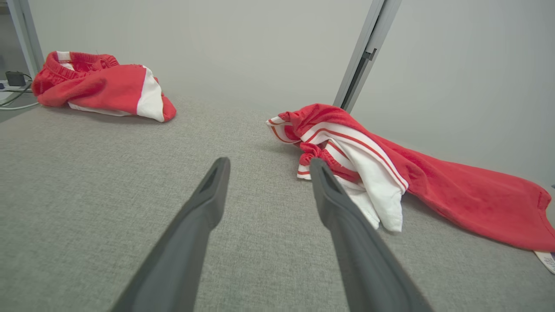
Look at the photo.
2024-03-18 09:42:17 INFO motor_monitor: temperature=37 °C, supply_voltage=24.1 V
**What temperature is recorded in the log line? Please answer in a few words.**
37 °C

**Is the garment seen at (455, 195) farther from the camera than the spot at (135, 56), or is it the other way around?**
The spot at (135, 56).

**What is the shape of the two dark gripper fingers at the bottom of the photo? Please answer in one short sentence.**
The fingers are long and narrow, with rounded tips.

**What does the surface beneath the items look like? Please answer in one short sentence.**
The surface is grey and has a finely speckled texture.

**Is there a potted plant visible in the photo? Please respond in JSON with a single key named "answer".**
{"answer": "no"}

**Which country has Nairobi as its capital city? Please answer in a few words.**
Kenya

